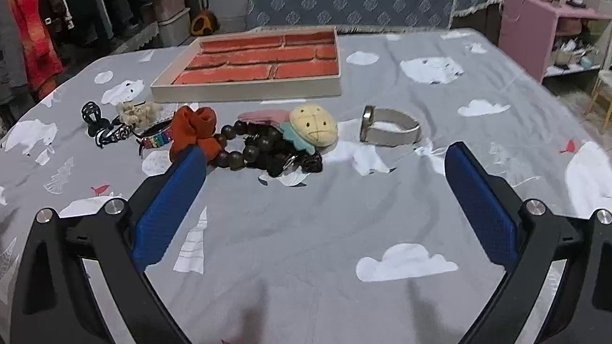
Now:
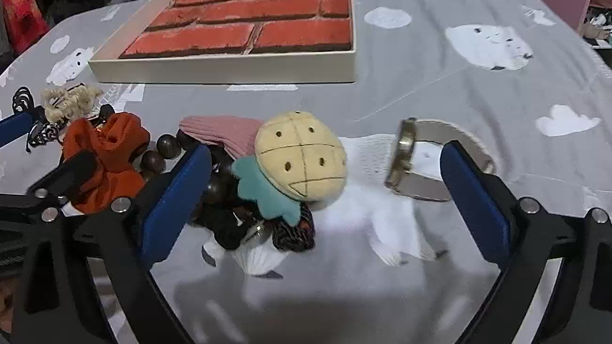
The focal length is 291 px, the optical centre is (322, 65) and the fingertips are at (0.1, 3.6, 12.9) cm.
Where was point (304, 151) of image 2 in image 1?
[315, 118]
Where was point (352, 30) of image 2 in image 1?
[338, 66]
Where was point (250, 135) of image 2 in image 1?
[285, 115]
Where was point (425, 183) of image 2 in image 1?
[380, 133]
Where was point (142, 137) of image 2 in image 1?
[214, 124]
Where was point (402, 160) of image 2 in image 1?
[366, 122]
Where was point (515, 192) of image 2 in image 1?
[437, 143]
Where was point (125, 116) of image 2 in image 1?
[208, 108]
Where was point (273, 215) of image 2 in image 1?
[301, 148]
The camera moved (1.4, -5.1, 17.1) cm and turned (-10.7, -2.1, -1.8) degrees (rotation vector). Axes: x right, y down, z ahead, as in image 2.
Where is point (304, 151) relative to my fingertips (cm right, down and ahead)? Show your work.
Match in image 1: (315, 118)
Lens distortion: small
With the camera's turn undone = (315, 118) rotated by (10.7, 2.1, 1.8) degrees = (325, 63)
Disparity in y = 63 − 151 = -88 px
Pixels from centre = 63 − 65 = -2 px
Depth = (focal length × move down − pixels from centre × move ahead) / disparity = (291 × (-5.1) − (-2) × 17.1) / (-88) = (-1484.1 − (-34.2)) / (-88) = -1449.9 / (-88) = 16.5 cm
Right of the camera ≈ -1.1 cm
Down from the camera ≈ 5.1 cm
Offset = (right, down, depth) − fingertips = (-1.1, 5.1, 16.5) − (0.1, 3.6, 12.9) = (-1.2, 1.5, 3.6) cm
Would closing now pinch that exact spot? no
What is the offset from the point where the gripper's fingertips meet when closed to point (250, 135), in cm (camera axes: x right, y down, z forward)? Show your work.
Match in image 1: (285, 115)
Lens distortion: small
With the camera's turn undone = (285, 115) rotated by (10.7, 2.1, 1.8) degrees = (296, 59)
Disparity in y = 59 − 135 = -76 px
Pixels from centre = 59 − 65 = -6 px
Depth = (focal length × move down − pixels from centre × move ahead) / disparity = (291 × (-5.1) − (-6) × 17.1) / (-76) = (-1484.1 − (-102.6)) / (-76) = -1381.5 / (-76) = 18.2 cm
Right of the camera ≈ -4.7 cm
Down from the camera ≈ 4.6 cm
Offset = (right, down, depth) − fingertips = (-4.7, 4.6, 18.2) − (0.1, 3.6, 12.9) = (-4.8, 1.0, 5.3) cm
Would closing now pinch that exact spot? no
